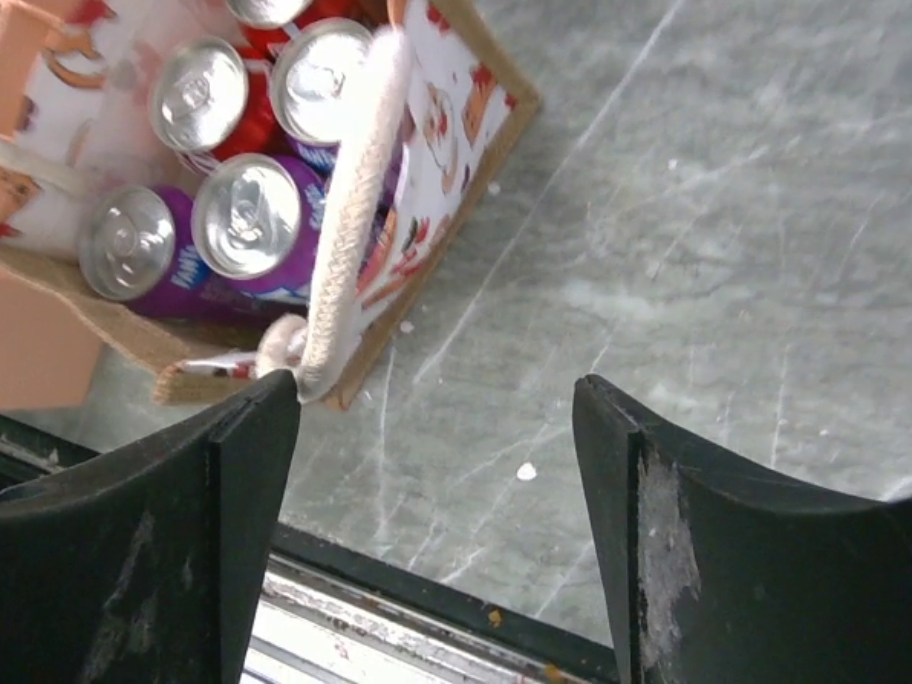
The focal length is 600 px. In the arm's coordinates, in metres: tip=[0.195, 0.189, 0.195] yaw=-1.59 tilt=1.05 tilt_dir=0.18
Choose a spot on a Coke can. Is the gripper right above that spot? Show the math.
Coke can: pixel (210, 114)
Where the gripper would land: (565, 388)
Gap right in the image ≈ -0.137 m
Gap up in the image ≈ 0.121 m
Image right, in the arm's axes = (cos(yaw), sin(yaw)) = (cos(-1.59), sin(-1.59)) = (-0.019, -1.000)
Image up, in the arm's axes = (-sin(yaw), cos(yaw)) = (1.000, -0.019)
Move = gap right × image right + gap up × image up = -0.137 × (-0.019, -1.000) + 0.121 × (1.000, -0.019) = (0.124, 0.135) m
New position = tip + move = (0.195, 0.189) + (0.124, 0.135) = (0.319, 0.324) m
Length of the move = √(0.124² + 0.135²) = 0.183 m
Lined up (within 0.02 m)? 0.183 ≥ 0.02, so no
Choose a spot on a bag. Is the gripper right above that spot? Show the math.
Bag: pixel (472, 103)
Where the gripper would land: (565, 388)
Gap right in the image ≈ -0.031 m
Gap up in the image ≈ 0.134 m
Image right, in the arm's axes = (cos(yaw), sin(yaw)) = (cos(-1.59), sin(-1.59)) = (-0.019, -1.000)
Image up, in the arm's axes = (-sin(yaw), cos(yaw)) = (1.000, -0.019)
Move = gap right × image right + gap up × image up = -0.031 × (-0.019, -1.000) + 0.134 × (1.000, -0.019) = (0.135, 0.028) m
New position = tip + move = (0.195, 0.189) + (0.135, 0.028) = (0.330, 0.217) m
Length of the move = √(0.135² + 0.028²) = 0.138 m
Lined up (within 0.02 m)? 0.138 ≥ 0.02, so no
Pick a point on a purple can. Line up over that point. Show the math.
Purple can: pixel (257, 213)
Where the gripper would land: (565, 388)
Gap right in the image ≈ -0.110 m
Gap up in the image ≈ 0.073 m
Image right, in the arm's axes = (cos(yaw), sin(yaw)) = (cos(-1.59), sin(-1.59)) = (-0.019, -1.000)
Image up, in the arm's axes = (-sin(yaw), cos(yaw)) = (1.000, -0.019)
Move = gap right × image right + gap up × image up = -0.110 × (-0.019, -1.000) + 0.073 × (1.000, -0.019) = (0.075, 0.109) m
New position = tip + move = (0.195, 0.189) + (0.075, 0.109) = (0.270, 0.298) m
Length of the move = √(0.075² + 0.109²) = 0.132 m
Lined up before moving (within 0.02 m)? 0.132 ≥ 0.02, so no
